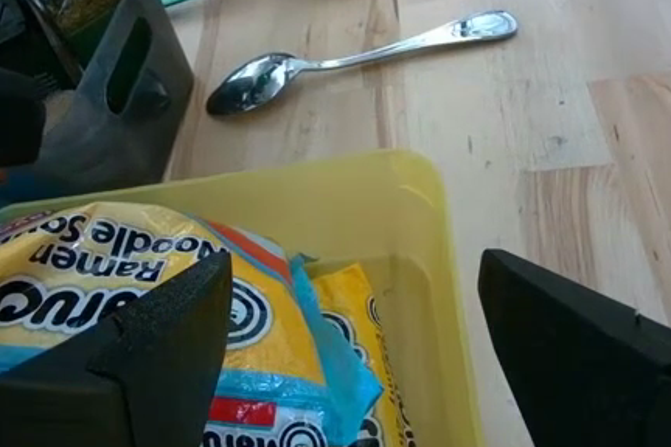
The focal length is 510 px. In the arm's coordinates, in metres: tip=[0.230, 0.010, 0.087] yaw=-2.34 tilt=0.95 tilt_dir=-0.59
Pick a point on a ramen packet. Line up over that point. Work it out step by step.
Ramen packet: at (75, 294)
Spot straight below the gripper: (405, 376)
Offset right in the image ≈ -0.076 m
Offset up in the image ≈ 0.003 m
Image right, in the arm's axes = (cos(yaw), sin(yaw)) = (cos(-2.34), sin(-2.34)) = (-0.696, -0.718)
Image up, in the arm's axes = (-sin(yaw), cos(yaw)) = (0.718, -0.696)
Move = offset right · image right + offset up · image up = -0.076 · (-0.696, -0.718) + 0.003 · (0.718, -0.696) = (0.055, 0.052) m
Goal = tip + move = (0.230, 0.010) + (0.055, 0.052) = (0.285, 0.062) m
Length of the move = √(0.055² + 0.052²) = 0.076 m
Already lined up (within 0.02 m)? 0.076 ≥ 0.02, so no
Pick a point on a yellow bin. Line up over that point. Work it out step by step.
Yellow bin: at (420, 194)
Spot straight below the gripper: (405, 376)
Offset right in the image ≈ 0.015 m
Offset up in the image ≈ 0.051 m
Image right, in the arm's axes = (cos(yaw), sin(yaw)) = (cos(-2.34), sin(-2.34)) = (-0.696, -0.718)
Image up, in the arm's axes = (-sin(yaw), cos(yaw)) = (0.718, -0.696)
Move = offset right · image right + offset up · image up = 0.015 · (-0.696, -0.718) + 0.051 · (0.718, -0.696) = (0.026, -0.046) m
Goal = tip + move = (0.230, 0.010) + (0.026, -0.046) = (0.256, -0.036) m
Length of the move = √(0.026² + (-0.046)²) = 0.053 m
Already lined up (within 0.02 m)? 0.053 ≥ 0.02, so no
